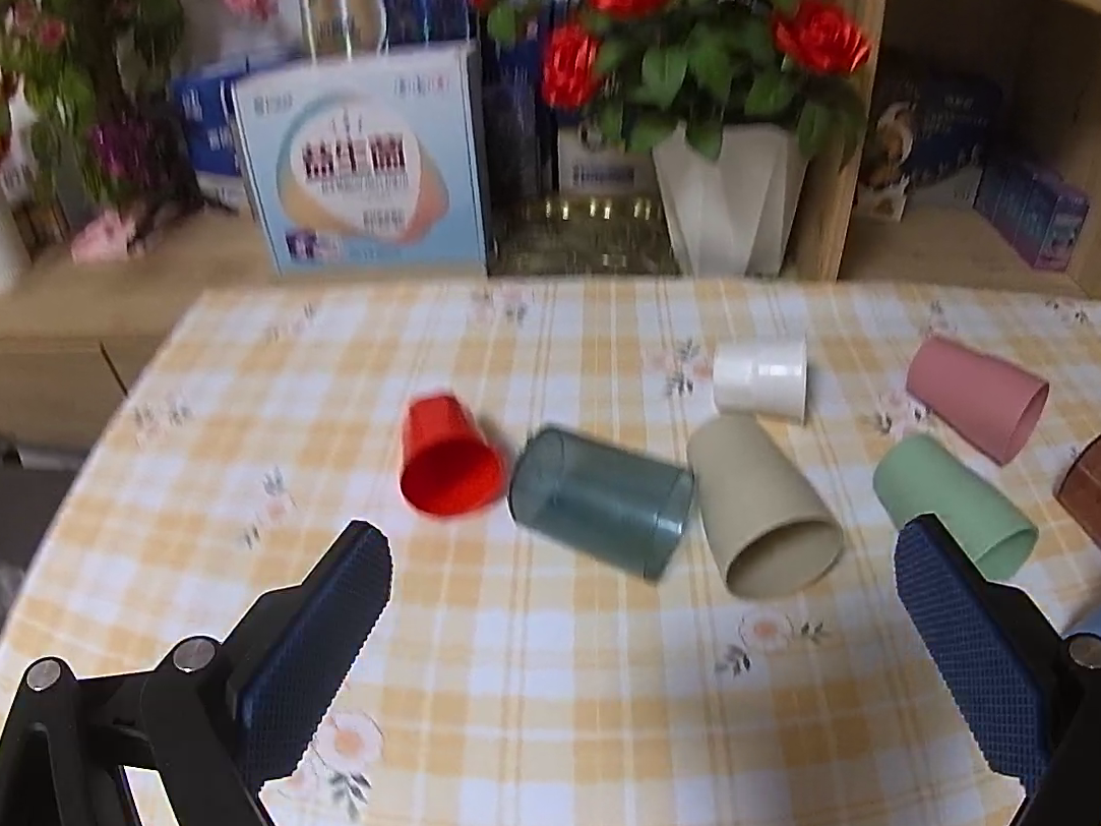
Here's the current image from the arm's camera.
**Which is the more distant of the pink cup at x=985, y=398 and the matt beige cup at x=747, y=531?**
the pink cup

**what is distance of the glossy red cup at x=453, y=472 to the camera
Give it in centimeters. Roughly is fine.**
Somewhere near 40 cm.

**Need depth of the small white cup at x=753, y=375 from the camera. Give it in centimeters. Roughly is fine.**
Looks like 43 cm.

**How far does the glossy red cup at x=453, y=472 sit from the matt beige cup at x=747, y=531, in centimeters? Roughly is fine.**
~20 cm

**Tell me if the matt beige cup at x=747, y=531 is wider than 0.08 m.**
Nope.

